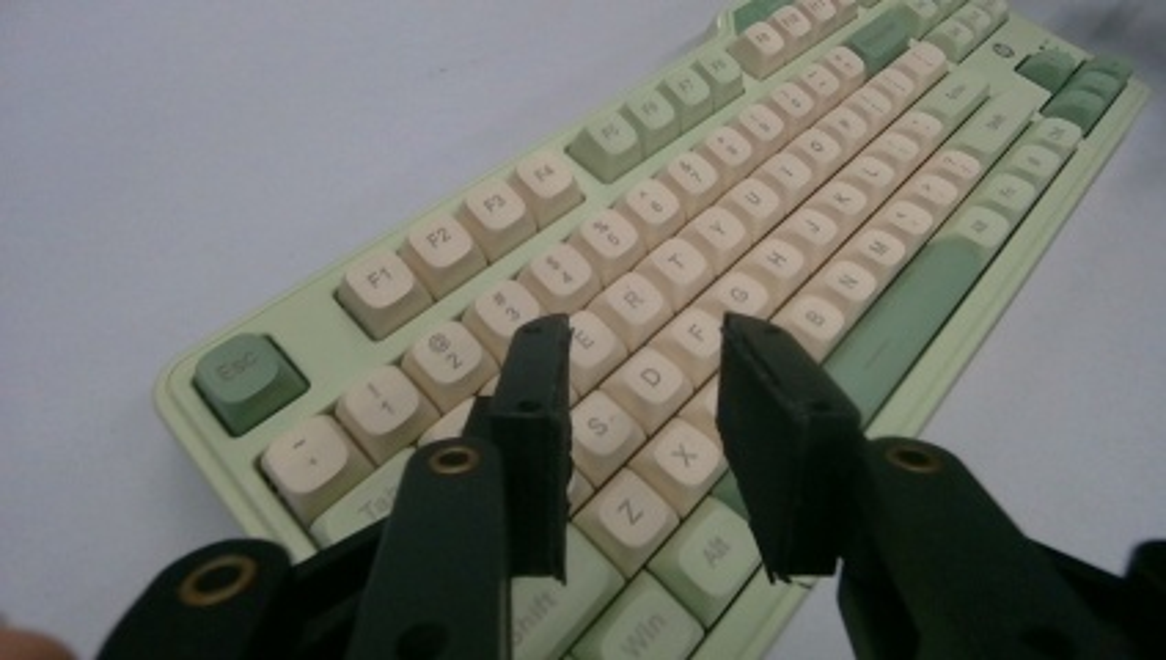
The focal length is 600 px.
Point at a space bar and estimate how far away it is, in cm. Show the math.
Pixel: (873, 358)
Edges: (878, 299), (927, 339)
Size in pixels = sqrt((927 - 878)^2 + (339 - 299)^2) = 63 px
True size ≈ 1.7 cm
Distance from the camera = focal length * true size / size in pixels = 600 * 1.7 / 63 = 16.2 cm
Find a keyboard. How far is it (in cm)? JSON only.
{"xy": [829, 185], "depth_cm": 19.6}
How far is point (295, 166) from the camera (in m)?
0.222
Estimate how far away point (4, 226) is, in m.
0.197
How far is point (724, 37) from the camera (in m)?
0.237
